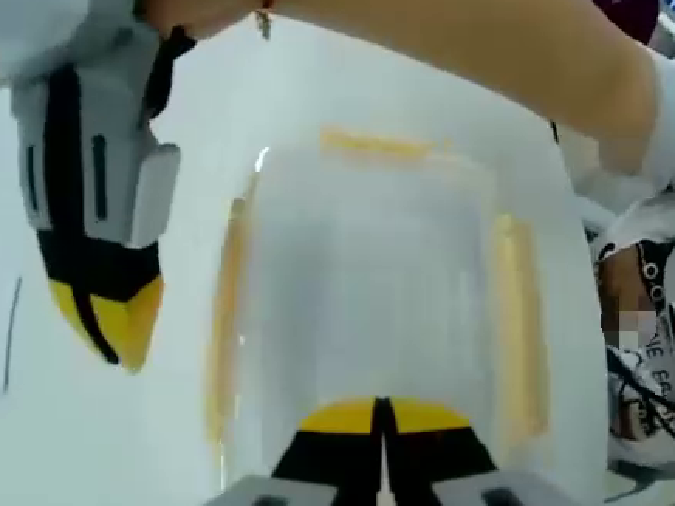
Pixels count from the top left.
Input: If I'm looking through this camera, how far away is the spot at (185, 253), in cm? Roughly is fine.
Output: 23
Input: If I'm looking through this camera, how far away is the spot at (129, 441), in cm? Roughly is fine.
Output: 18
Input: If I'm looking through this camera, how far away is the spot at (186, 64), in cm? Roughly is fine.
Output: 32
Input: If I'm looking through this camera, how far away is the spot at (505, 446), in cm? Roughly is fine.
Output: 18
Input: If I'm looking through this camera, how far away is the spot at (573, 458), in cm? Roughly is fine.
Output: 17
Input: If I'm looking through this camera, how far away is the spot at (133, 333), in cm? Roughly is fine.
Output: 10
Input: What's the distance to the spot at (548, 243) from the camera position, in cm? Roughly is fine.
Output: 24
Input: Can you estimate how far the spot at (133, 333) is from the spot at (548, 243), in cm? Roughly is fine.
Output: 30
